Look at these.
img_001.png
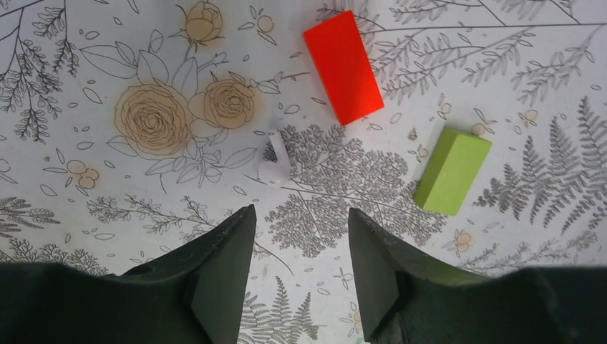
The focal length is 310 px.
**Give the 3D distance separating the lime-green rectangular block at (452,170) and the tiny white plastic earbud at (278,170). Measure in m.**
0.102m

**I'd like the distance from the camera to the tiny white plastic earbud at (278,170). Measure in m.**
0.175m

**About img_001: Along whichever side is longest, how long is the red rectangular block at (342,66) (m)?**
0.050m

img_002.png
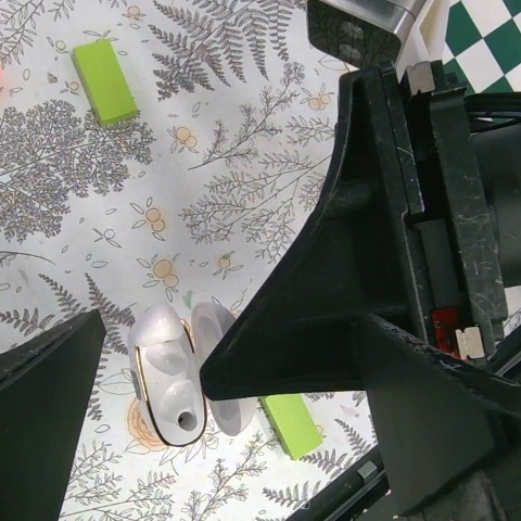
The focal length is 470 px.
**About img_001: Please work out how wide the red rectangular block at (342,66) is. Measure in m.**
0.025m

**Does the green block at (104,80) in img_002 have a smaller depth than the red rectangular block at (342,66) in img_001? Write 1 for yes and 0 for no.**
0

